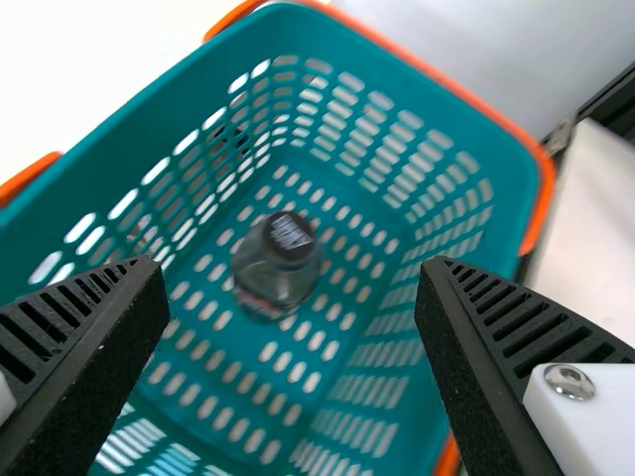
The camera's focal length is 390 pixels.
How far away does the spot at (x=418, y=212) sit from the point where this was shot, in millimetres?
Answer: 442 millimetres.
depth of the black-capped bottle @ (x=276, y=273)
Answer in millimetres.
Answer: 274 millimetres.
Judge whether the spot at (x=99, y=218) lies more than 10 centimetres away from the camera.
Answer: Yes.
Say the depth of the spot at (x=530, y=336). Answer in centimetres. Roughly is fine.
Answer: 8 centimetres.
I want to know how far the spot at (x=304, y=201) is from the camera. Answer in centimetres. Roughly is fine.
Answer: 47 centimetres.
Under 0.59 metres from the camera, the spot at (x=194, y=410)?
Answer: Yes.
